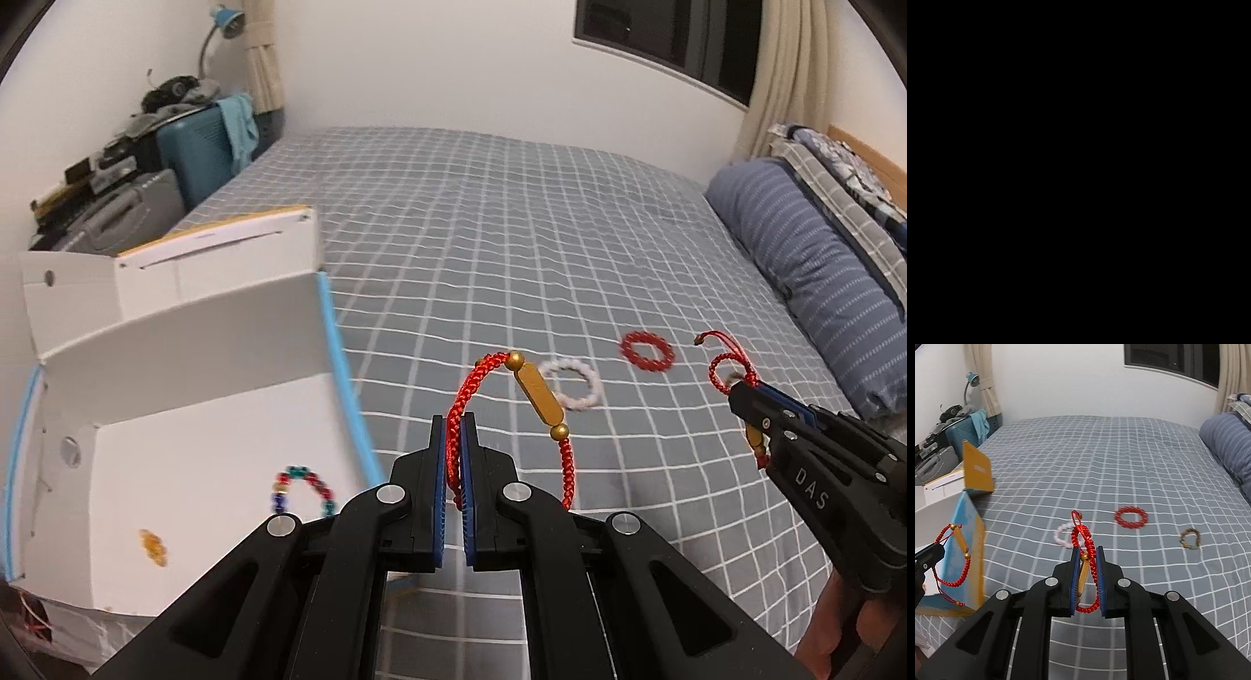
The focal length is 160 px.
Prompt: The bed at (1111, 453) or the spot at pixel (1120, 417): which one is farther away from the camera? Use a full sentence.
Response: Between the bed at (1111, 453) and the spot at pixel (1120, 417), the object deeper in the scene is the spot at pixel (1120, 417).

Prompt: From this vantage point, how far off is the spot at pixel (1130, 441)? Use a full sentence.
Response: The z-distance from the camera to the spot at pixel (1130, 441) is 71.0 centimeters.

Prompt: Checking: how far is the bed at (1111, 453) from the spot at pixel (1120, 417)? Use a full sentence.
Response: The distance from the bed at (1111, 453) to the spot at pixel (1120, 417) is 48.1 centimeters.

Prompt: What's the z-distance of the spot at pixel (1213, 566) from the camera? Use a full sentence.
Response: The distance from the camera to the spot at pixel (1213, 566) is 23.5 centimeters.

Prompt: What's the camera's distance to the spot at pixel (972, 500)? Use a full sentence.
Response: The range from the camera to the spot at pixel (972, 500) is 44.6 centimeters.

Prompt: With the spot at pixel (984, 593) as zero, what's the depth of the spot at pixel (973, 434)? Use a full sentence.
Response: The depth gap between the spot at pixel (984, 593) and the farther spot at pixel (973, 434) is 57.5 centimeters.

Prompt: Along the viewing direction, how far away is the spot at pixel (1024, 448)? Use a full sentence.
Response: From where the picture was taken, the spot at pixel (1024, 448) is about 73.2 centimeters away.

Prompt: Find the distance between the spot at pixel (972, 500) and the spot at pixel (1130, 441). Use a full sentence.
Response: Measured point to point, the spot at pixel (972, 500) and the spot at pixel (1130, 441) are 73.2 centimeters apart.

